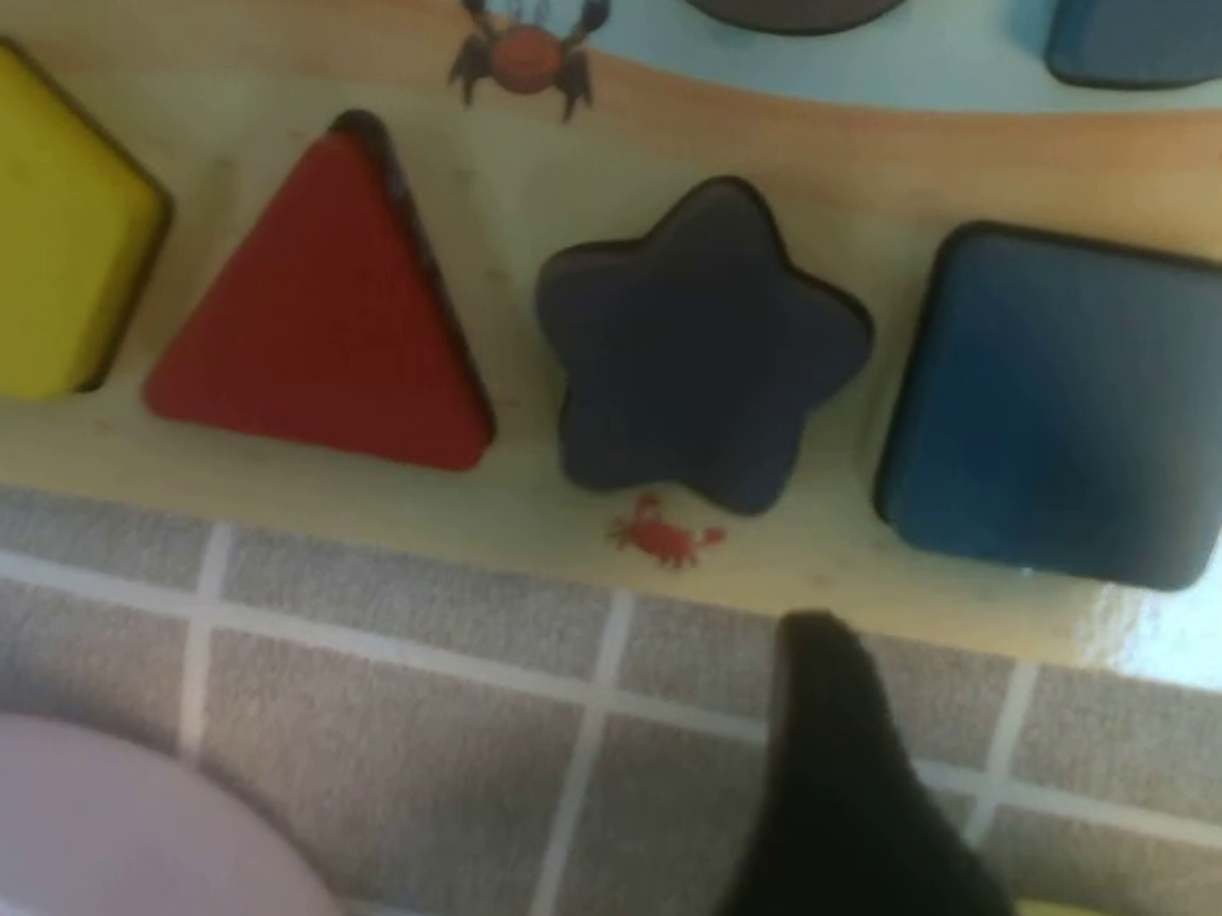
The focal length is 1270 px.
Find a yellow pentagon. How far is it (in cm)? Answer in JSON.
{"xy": [24, 216], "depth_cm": 13.0}
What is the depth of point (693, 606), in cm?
15.0
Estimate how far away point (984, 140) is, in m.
0.13
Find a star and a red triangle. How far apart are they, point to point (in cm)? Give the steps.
Star: at (697, 342), depth ~ 13.0 cm
Red triangle: at (330, 313), depth ~ 13.1 cm
Offset in the image plane ~ 3.8 cm
Depth offset = 13.1 - 13.0 = 0.1 cm
Straight-line distance = sqrt(offset in the image plane**2 + depth offset**2) = sqrt(3.8**2 + 0.1**2) = 3.8 cm
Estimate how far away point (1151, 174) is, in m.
0.13
